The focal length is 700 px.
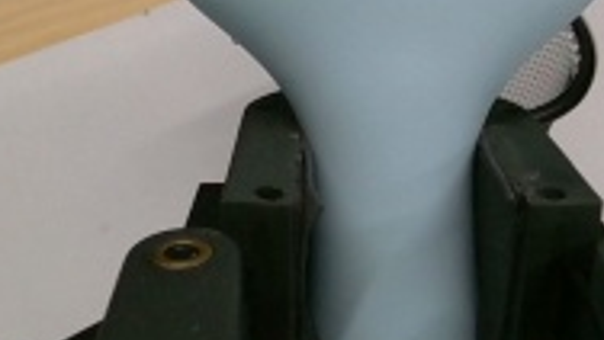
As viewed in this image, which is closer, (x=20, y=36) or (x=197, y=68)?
(x=197, y=68)

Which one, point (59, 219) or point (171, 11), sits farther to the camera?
point (171, 11)

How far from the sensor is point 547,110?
0.671 ft

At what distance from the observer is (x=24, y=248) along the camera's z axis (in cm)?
27.3

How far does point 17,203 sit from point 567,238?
0.831 feet

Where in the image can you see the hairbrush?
(380, 8)

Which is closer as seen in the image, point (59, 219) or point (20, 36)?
point (59, 219)

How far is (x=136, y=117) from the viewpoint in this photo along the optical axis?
32.0cm

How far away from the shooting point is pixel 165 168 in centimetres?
30.3

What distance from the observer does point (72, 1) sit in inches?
15.74

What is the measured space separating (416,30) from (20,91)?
289 mm

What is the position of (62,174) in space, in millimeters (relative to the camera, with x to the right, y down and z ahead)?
(-100, 2, 297)

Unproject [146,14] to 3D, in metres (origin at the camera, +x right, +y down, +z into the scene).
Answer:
(-0.081, -0.082, 0.367)

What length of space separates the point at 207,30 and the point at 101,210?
120 mm

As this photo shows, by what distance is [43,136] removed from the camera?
0.310 m

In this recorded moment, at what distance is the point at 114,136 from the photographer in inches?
12.32

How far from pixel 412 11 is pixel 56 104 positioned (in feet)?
0.913

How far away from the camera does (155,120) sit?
12.61 inches
